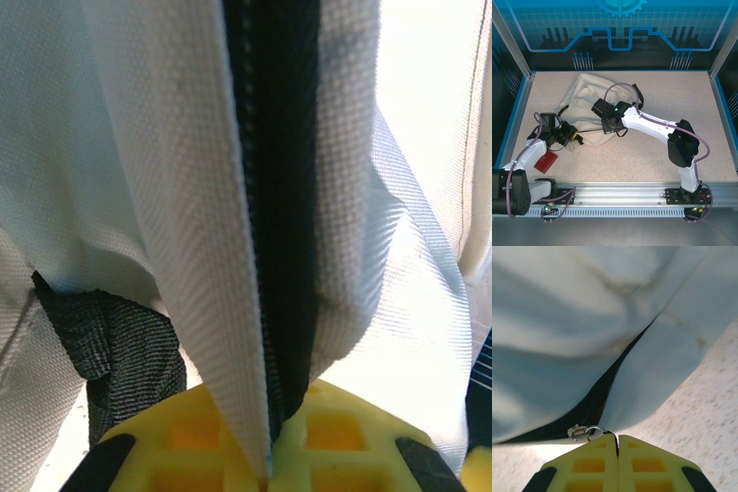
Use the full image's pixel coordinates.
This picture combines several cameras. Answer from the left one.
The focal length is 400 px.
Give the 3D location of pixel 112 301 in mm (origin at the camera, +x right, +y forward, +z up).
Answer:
(-41, 122, -17)

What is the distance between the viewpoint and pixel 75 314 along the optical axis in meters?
0.117

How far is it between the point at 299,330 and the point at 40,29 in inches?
3.53

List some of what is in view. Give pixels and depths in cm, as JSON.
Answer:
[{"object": "backpack", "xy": [53, 154], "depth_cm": 10.3}, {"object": "dark webbing strap", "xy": [125, 359], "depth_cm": 12.4}]

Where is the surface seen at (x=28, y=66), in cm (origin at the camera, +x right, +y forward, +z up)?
(-5.1, 9.5, 4.3)

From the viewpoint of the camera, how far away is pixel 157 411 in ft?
0.231

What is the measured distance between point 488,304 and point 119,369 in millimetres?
701

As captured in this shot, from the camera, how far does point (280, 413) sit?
0.067 m

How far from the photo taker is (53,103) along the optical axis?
0.328 feet

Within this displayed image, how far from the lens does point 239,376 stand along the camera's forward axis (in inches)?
2.32

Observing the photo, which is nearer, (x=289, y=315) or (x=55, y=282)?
(x=289, y=315)

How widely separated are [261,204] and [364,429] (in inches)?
1.61

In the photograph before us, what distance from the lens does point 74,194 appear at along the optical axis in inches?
4.25

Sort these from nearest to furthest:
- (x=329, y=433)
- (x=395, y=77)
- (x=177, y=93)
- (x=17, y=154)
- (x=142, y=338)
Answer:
1. (x=177, y=93)
2. (x=329, y=433)
3. (x=17, y=154)
4. (x=142, y=338)
5. (x=395, y=77)

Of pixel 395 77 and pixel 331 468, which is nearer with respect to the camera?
pixel 331 468

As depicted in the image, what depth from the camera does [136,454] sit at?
5.8 centimetres

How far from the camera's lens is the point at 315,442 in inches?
2.73

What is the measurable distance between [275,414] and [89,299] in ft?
0.241
